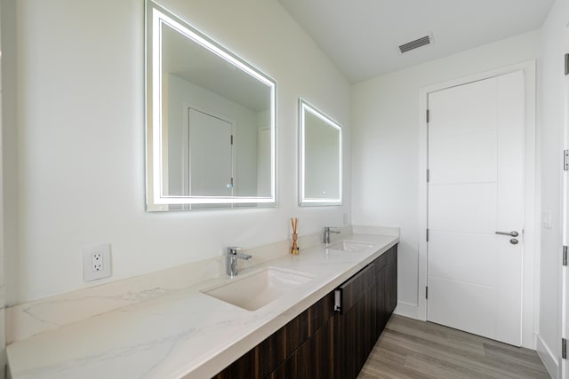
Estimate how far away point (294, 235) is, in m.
1.792
